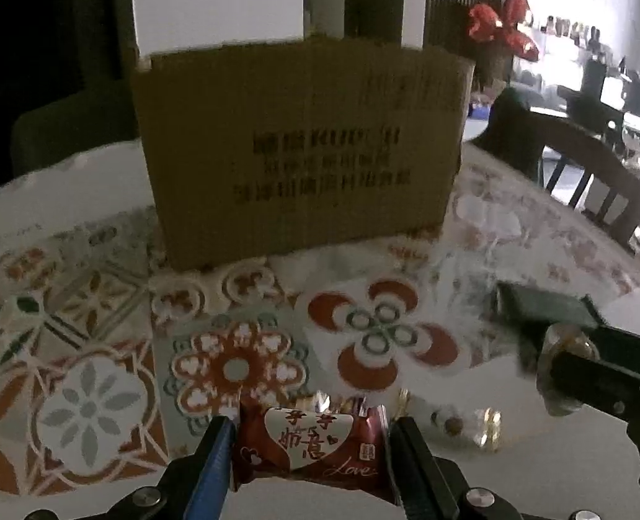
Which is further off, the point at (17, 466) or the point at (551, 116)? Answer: the point at (551, 116)
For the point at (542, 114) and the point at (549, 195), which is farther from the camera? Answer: the point at (542, 114)
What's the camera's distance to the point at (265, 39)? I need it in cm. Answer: approx. 122 centimetres
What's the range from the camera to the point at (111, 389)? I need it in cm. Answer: approx. 18 centimetres
